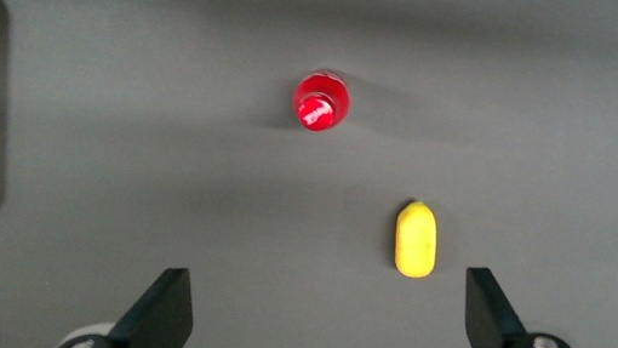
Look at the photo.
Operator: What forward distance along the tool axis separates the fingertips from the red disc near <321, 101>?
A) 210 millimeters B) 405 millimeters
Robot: A
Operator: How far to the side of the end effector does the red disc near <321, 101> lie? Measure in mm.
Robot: 15 millimeters to the left
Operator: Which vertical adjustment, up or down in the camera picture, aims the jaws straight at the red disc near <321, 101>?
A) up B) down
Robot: A
